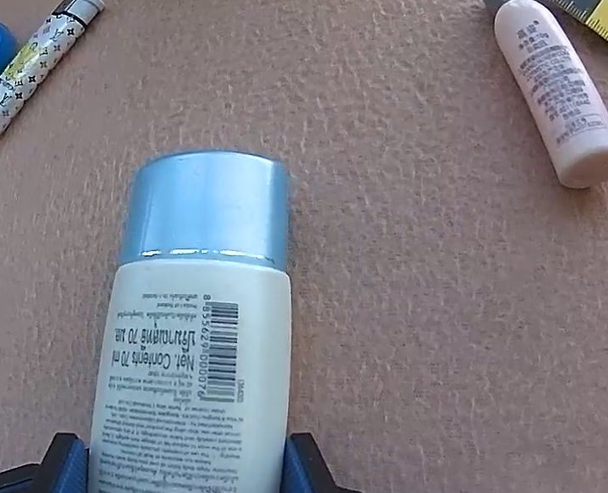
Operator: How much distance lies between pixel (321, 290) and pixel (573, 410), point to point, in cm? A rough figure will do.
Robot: approx. 7 centimetres
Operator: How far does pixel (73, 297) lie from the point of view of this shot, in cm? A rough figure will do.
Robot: approx. 15 centimetres
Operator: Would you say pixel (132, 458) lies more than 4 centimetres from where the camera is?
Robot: yes
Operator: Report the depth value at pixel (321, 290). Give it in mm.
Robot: approx. 136 millimetres
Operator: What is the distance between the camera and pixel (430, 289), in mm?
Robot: approx. 129 millimetres
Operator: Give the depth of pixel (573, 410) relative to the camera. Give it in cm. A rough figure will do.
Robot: approx. 11 centimetres
